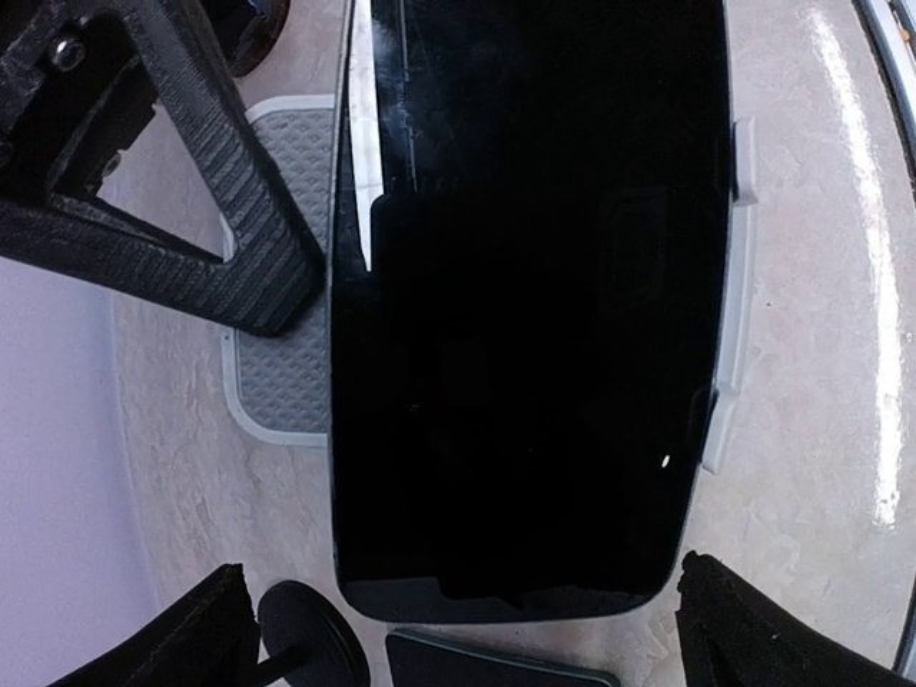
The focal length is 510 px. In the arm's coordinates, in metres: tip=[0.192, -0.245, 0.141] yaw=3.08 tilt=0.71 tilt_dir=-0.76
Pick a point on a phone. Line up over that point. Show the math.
Phone: pixel (530, 314)
Going straight down, the gripper lands at: (465, 594)
Offset right in the picture ≈ 0.018 m
Offset up in the picture ≈ 0.055 m
Picture right, in the arm's axes = (cos(yaw), sin(yaw)) = (cos(3.08), sin(3.08)) = (-0.998, 0.062)
Picture up, in the arm's axes = (-sin(yaw), cos(yaw)) = (-0.062, -0.998)
Move = offset right × picture right + offset up × picture up = 0.018 × (-0.998, 0.062) + 0.055 × (-0.062, -0.998) = (-0.021, -0.054) m
Goal = tip + move = (0.192, -0.245) + (-0.021, -0.054) = (0.171, -0.299) m
Distance to move = √((-0.021)² + (-0.054)²) = 0.058 m
Lined up before moving (within 0.02 m)? 0.058 ≥ 0.02, so no
